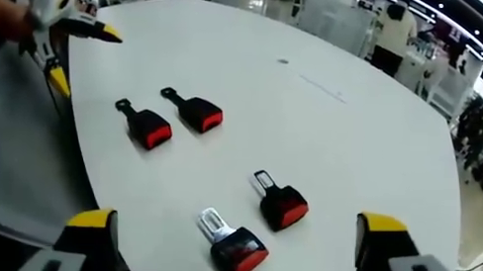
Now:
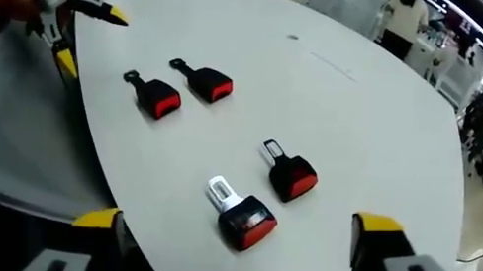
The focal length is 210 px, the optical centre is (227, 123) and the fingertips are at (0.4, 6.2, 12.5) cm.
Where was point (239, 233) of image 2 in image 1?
[232, 263]
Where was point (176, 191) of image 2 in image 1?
[169, 222]
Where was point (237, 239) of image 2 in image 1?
[229, 269]
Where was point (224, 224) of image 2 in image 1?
[216, 254]
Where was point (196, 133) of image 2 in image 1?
[187, 164]
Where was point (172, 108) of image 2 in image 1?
[163, 139]
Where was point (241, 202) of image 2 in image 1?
[232, 233]
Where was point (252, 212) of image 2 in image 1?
[244, 242]
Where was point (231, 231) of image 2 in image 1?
[223, 262]
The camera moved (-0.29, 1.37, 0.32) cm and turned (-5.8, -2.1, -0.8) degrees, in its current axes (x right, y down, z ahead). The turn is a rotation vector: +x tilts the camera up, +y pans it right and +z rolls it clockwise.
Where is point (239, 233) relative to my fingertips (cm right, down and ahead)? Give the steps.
Match in image 1: (232, 263)
Lens distortion: too large to triangulate
Depth ~ 18.4 cm
Right of the camera ~ 1.2 cm
Down from the camera ~ 10.6 cm
Offset = (right, down, depth) - fingertips = (1.2, 10.6, 18.4) - (0.4, 6.2, 12.5) = (0.8, 4.4, 5.9) cm
Is that point where the fingertips would close? no
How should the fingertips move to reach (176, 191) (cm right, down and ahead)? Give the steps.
Match in image 1: (169, 222)
Lens distortion: too large to triangulate
Depth ~ 23.2 cm
Right of the camera ~ -6.0 cm
Down from the camera ~ 7.9 cm
Offset = (right, down, depth) - fingertips = (-6.0, 7.9, 23.2) - (0.4, 6.2, 12.5) = (-6.4, 1.7, 10.7) cm
Is that point where the fingertips would close? no
